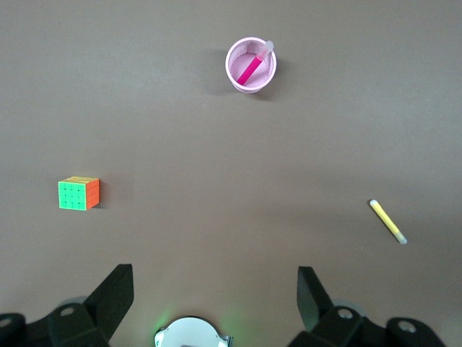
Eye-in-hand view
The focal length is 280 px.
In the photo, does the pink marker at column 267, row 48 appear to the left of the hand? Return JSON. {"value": false}
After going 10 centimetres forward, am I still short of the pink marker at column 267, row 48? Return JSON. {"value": true}
